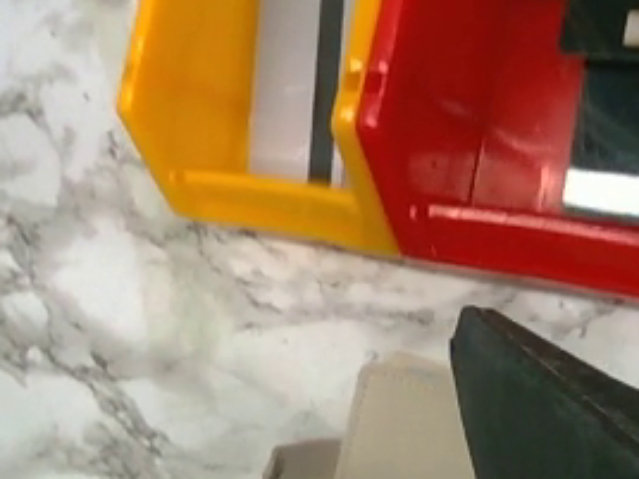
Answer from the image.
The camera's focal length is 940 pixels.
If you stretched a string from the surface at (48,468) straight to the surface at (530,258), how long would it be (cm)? 30.1
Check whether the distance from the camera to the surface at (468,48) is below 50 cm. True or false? true
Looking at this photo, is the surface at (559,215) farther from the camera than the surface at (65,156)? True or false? false
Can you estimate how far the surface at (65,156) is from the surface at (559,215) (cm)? 30.1
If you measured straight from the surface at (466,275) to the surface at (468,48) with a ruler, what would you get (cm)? 8.9
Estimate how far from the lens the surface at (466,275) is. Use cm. 38.4
